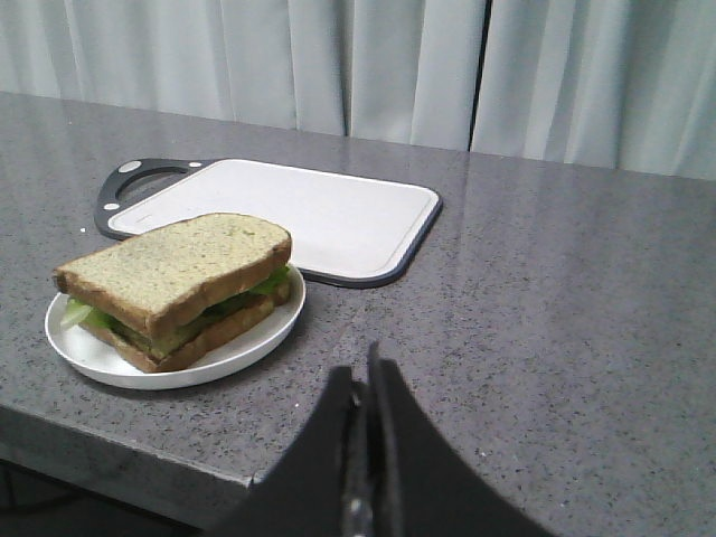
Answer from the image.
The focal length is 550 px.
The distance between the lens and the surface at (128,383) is 346 mm.
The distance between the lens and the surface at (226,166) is 719 mm.
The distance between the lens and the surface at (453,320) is 434 mm.
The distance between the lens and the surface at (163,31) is 905 mm.
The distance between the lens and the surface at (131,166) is 666 mm.
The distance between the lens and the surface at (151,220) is 568 mm.
